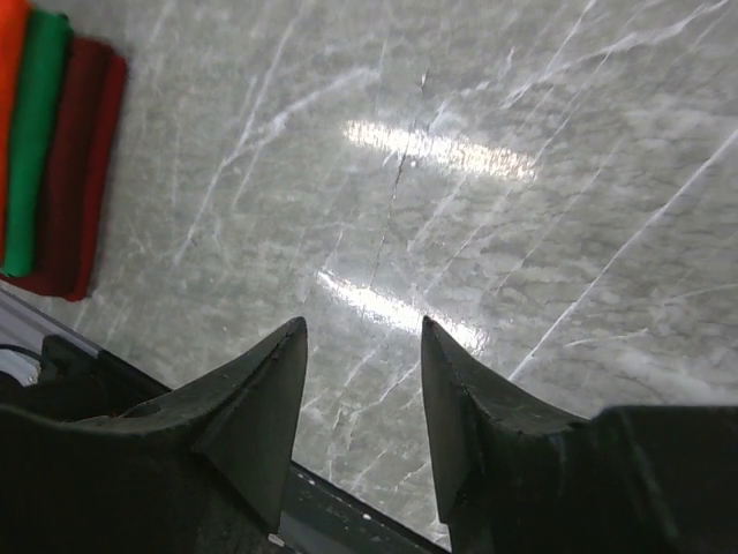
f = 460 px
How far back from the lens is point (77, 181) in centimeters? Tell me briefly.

I'd say 42.8cm.

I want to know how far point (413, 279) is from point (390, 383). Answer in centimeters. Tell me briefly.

Somewhere around 7.9cm.

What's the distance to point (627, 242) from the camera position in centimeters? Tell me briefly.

It's about 26.1cm away.

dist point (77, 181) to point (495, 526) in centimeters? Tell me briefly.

It's about 49.0cm.

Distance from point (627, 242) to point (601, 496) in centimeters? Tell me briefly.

26.1cm

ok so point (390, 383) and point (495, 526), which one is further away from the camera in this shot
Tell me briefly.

Farther: point (390, 383)

